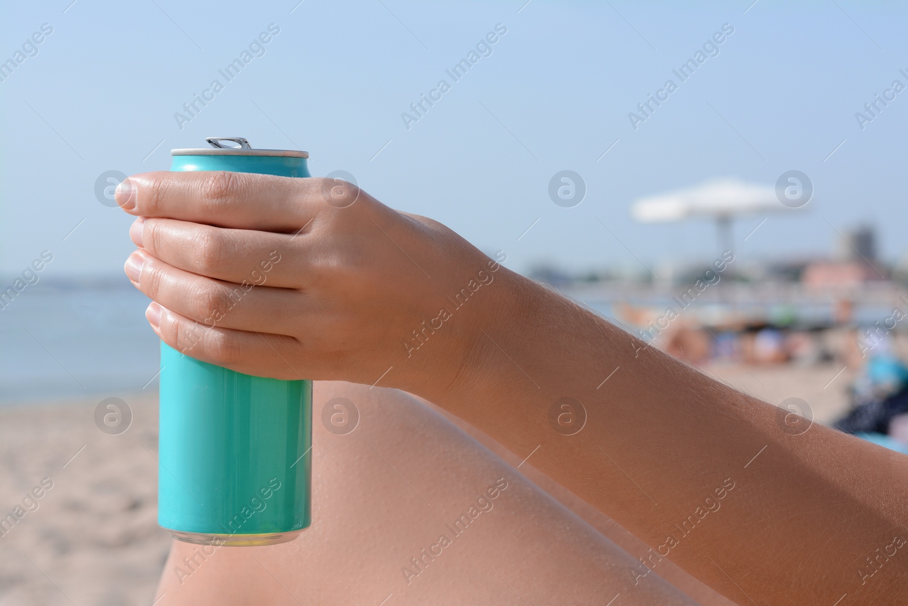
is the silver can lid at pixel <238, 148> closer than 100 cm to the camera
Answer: Yes.
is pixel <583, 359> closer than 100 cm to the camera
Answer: Yes.
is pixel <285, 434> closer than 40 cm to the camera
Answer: No.
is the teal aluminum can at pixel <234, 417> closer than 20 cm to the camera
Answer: No.
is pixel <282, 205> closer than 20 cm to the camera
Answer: No.
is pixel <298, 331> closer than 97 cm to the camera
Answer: Yes.
